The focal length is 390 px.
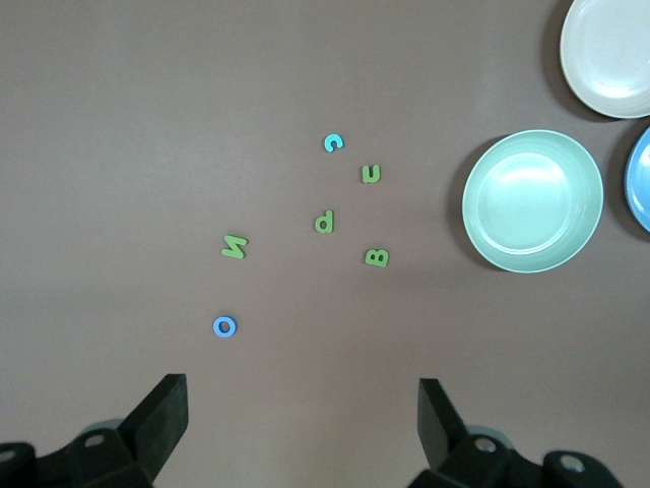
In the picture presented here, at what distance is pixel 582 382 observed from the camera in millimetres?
613

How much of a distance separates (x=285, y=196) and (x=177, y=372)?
1.036ft

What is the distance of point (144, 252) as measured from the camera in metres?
0.570

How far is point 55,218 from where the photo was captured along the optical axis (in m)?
0.560

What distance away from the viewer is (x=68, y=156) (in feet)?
1.797

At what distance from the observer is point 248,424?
0.614 metres

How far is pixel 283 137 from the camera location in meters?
0.549

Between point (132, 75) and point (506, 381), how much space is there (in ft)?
2.320

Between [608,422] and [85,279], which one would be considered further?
[608,422]

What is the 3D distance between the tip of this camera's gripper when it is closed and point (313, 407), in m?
0.484

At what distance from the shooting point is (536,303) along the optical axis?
23.30 inches

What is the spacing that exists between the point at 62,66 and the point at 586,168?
0.733 meters

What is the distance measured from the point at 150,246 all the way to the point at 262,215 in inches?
6.67

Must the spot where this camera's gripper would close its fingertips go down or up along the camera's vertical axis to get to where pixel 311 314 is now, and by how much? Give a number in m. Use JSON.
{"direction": "down", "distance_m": 0.037}

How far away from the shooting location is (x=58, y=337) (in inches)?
23.11

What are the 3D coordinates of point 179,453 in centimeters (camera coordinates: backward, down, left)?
(-62.0, 32.6, 23.6)

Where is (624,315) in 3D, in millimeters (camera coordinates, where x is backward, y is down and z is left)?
(-597, 103, -453)

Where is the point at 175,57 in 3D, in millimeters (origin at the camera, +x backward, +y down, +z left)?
(-531, -259, 208)

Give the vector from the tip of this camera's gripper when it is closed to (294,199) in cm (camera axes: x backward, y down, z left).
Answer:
(-39.9, -13.2, 3.8)

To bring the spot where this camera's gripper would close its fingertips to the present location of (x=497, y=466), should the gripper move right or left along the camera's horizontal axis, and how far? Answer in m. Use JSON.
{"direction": "right", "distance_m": 0.053}

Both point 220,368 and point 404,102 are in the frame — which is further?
point 220,368

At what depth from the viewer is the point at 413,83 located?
21.29 inches

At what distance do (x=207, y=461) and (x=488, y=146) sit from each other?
642 millimetres

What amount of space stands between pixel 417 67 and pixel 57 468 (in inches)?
22.29

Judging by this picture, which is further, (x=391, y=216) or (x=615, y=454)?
(x=615, y=454)
